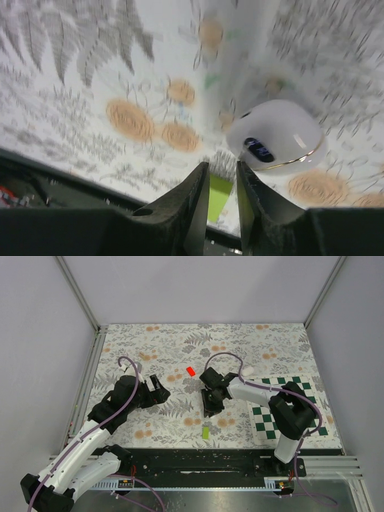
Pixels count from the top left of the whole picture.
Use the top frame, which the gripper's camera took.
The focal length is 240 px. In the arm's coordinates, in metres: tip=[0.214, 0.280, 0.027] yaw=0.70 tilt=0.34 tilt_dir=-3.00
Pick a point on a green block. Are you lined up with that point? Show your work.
Green block: pixel (218, 194)
Where the gripper would land: (233, 142)
Error right in the picture ≈ -0.008 m
Error up in the picture ≈ -0.047 m
Picture right, in the arm's axes = (cos(yaw), sin(yaw)) = (cos(0.70), sin(0.70)) = (0.765, 0.644)
Picture up, in the arm's axes = (-sin(yaw), cos(yaw)) = (-0.644, 0.765)
Move = error right × picture right + error up × picture up = -0.008 × (0.765, 0.644) + (-0.047) × (-0.644, 0.765) = (0.024, -0.041) m
New position = tip + move = (0.214, 0.280) + (0.024, -0.041) = (0.238, 0.239) m
Length of the move = √(0.024² + (-0.041)²) = 0.048 m
Lined up (within 0.02 m)? 0.048 ≥ 0.02, so no
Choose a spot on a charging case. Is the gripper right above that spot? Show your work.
Charging case: pixel (276, 135)
Where the gripper would land: (233, 142)
Error right in the picture ≈ 0.029 m
Error up in the picture ≈ 0.028 m
Picture right, in the arm's axes = (cos(yaw), sin(yaw)) = (cos(0.70), sin(0.70)) = (0.765, 0.644)
Picture up, in the arm's axes = (-sin(yaw), cos(yaw)) = (-0.644, 0.765)
Move = error right × picture right + error up × picture up = 0.029 × (0.765, 0.644) + 0.028 × (-0.644, 0.765) = (0.004, 0.040) m
New position = tip + move = (0.214, 0.280) + (0.004, 0.040) = (0.218, 0.320) m
Length of the move = √(0.004² + 0.040²) = 0.040 m
Lined up (within 0.02 m)? 0.040 ≥ 0.02, so no
